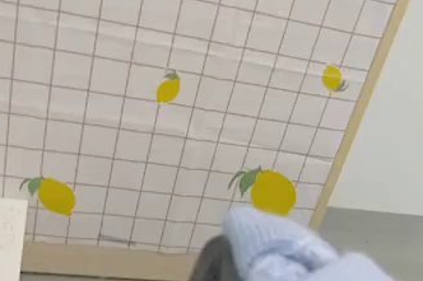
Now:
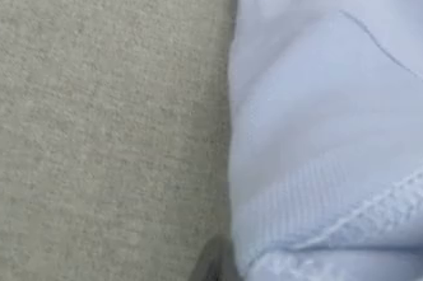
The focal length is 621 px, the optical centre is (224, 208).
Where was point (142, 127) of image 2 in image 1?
out of view
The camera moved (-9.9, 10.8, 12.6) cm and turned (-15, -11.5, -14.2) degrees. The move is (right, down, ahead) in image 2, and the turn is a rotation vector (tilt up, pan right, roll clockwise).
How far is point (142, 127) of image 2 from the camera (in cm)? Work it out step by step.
Same point in image 1: out of view, so can't triangulate
Estimated depth ≈ 19.0 cm
